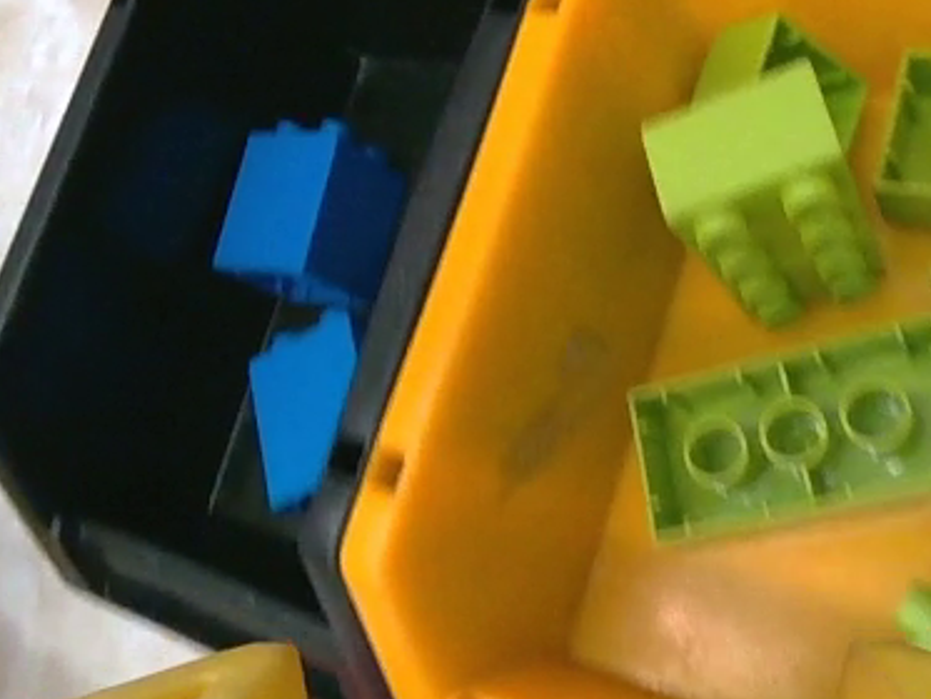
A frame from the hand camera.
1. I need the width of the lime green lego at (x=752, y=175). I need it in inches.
About 1.2 inches
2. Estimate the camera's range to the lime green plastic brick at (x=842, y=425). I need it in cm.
About 19.4 centimetres
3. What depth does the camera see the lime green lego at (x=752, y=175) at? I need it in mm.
About 165 millimetres
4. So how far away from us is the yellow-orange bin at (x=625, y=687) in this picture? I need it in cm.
About 20.9 centimetres
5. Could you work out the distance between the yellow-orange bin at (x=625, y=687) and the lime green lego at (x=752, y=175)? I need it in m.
About 0.113 metres
